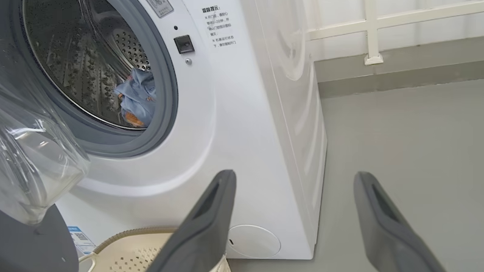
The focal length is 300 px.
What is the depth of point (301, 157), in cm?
51.5
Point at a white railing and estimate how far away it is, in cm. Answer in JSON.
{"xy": [376, 22], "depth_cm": 98.5}
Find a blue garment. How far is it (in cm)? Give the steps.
Position in the image: (136, 90)
Opposite edges: (130, 112), (144, 71)
Apparent size = sqrt((144 - 130)^2 + (112 - 71)^2) = 43 px
True size ≈ 7.4 cm
Distance from the camera = focal length * true size / apparent size = 300 * 7.4 / 43 = 51.6 cm
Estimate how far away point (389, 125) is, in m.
0.87
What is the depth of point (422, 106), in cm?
91.3
